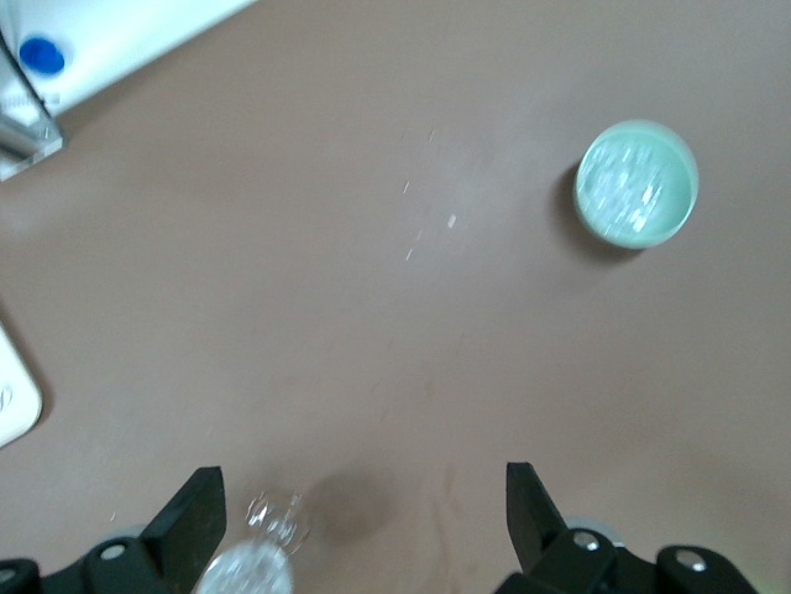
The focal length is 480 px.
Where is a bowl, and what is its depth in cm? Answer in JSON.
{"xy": [635, 186], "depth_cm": 55.4}
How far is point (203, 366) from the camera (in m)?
0.55
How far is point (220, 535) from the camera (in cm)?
14.5
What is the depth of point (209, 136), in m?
0.56
